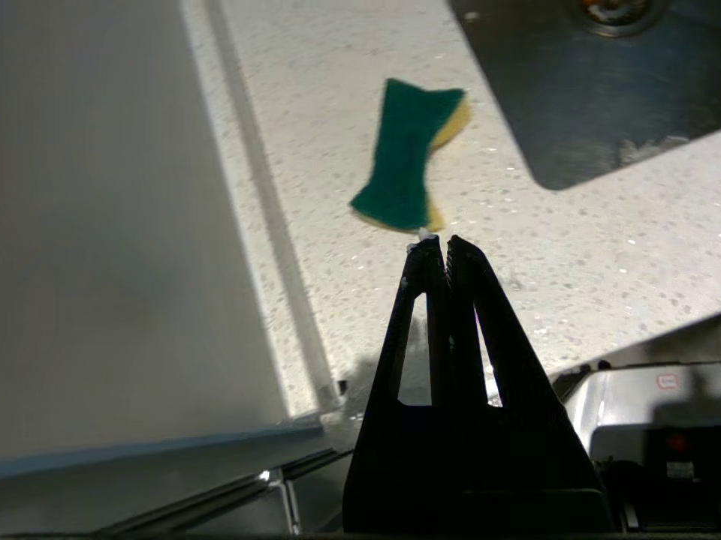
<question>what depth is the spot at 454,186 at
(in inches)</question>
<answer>11.4</answer>
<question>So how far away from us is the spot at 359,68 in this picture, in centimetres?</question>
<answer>33.0</answer>
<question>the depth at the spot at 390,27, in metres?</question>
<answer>0.336</answer>
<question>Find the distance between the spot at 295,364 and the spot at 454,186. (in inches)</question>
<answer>5.4</answer>
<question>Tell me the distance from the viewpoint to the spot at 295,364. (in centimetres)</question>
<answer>24.9</answer>
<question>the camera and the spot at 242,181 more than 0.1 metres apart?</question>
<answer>yes</answer>
